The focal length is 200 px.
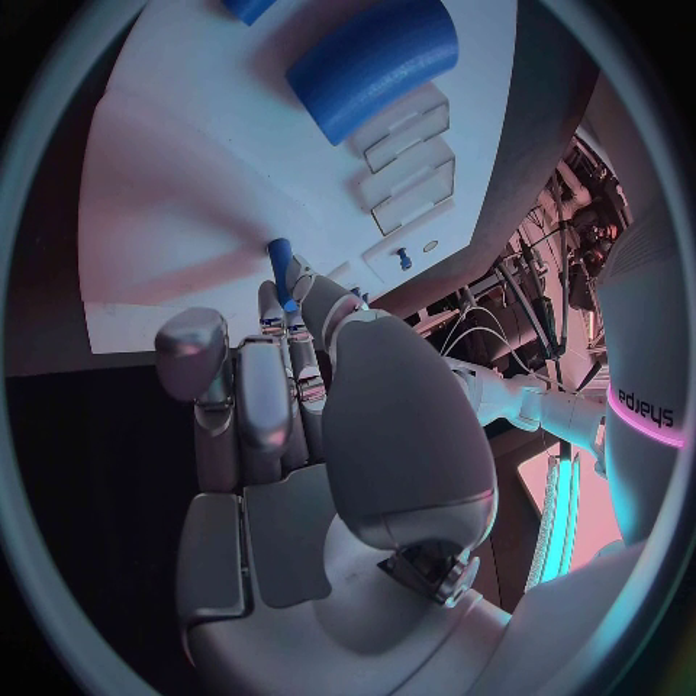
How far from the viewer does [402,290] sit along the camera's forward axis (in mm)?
403

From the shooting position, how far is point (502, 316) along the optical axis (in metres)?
1.19

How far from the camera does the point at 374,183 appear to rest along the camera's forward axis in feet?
0.37

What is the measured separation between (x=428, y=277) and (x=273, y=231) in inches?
14.20

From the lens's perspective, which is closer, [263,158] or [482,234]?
[263,158]

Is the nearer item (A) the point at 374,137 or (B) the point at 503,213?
(A) the point at 374,137

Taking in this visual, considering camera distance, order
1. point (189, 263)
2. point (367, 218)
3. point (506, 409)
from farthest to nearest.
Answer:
1. point (506, 409)
2. point (367, 218)
3. point (189, 263)

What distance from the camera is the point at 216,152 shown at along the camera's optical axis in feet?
0.20

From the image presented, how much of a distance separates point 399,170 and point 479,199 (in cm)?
16.3

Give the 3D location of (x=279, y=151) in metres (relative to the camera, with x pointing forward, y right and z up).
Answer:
(0.080, -0.034, 0.083)

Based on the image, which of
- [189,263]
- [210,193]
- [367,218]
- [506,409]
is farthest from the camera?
[506,409]

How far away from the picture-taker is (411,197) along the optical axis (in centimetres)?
12.5

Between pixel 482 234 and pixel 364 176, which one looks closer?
pixel 364 176

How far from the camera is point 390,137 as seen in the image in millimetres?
86

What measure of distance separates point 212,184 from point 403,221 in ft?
0.46

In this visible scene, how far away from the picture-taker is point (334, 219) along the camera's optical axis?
5.65 inches

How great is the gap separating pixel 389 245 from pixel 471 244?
0.23 meters

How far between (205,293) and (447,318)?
65.41 inches

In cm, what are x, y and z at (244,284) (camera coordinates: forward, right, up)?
(16.2, -9.1, 4.6)

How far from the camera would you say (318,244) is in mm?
162

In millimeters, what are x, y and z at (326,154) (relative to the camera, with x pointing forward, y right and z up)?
(92, -9, 90)

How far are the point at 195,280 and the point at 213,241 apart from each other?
0.04 metres

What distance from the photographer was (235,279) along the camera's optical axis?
149 millimetres
